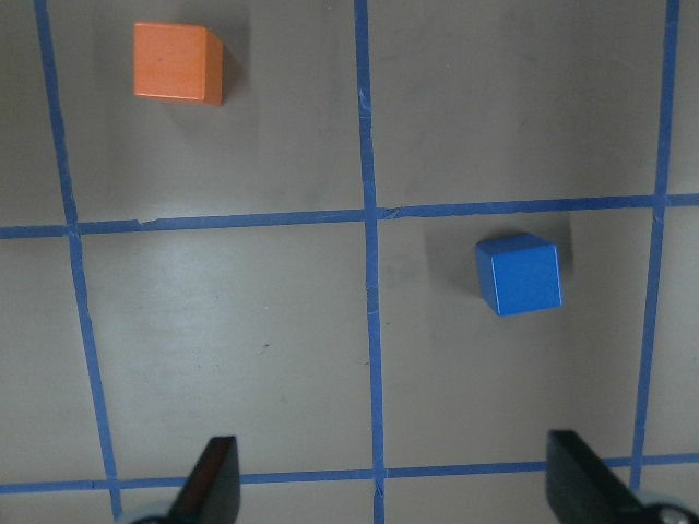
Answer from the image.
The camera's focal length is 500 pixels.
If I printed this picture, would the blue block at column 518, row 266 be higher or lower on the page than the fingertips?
higher
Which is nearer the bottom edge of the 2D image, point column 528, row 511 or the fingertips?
point column 528, row 511
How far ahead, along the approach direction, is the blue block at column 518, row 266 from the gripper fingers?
21.7cm
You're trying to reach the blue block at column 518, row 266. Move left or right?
right
